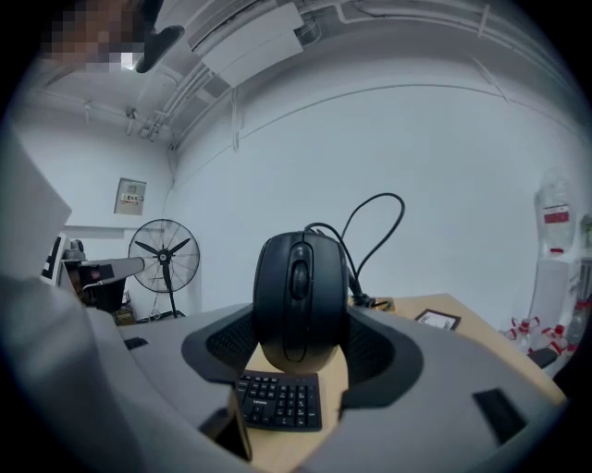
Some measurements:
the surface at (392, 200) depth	631mm
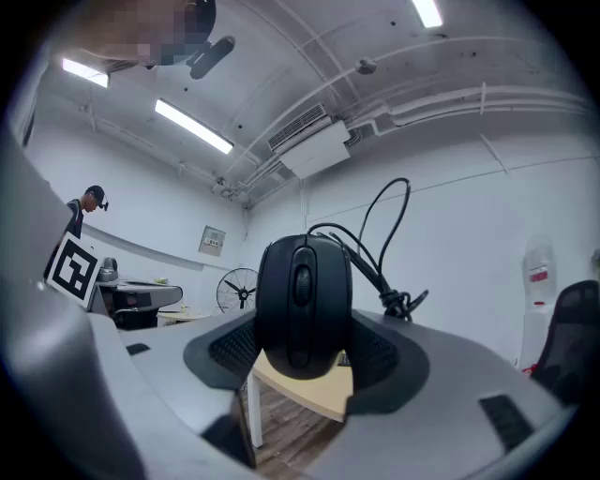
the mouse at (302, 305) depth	86mm
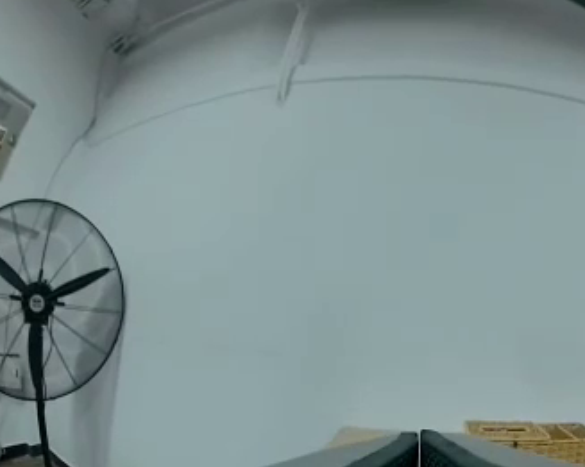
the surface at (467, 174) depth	809mm
